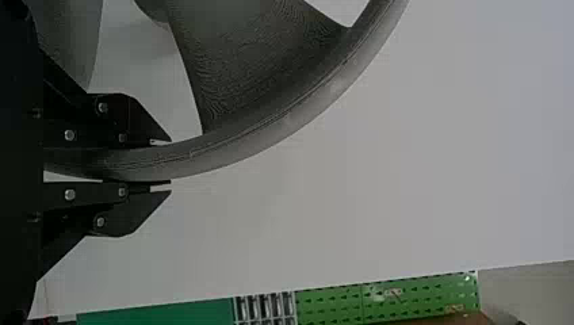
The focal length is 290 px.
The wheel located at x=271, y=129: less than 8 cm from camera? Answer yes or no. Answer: No.
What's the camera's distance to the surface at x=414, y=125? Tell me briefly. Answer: Maybe 30.6 cm.
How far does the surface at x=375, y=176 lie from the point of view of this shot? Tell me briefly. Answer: About 30.9 cm.
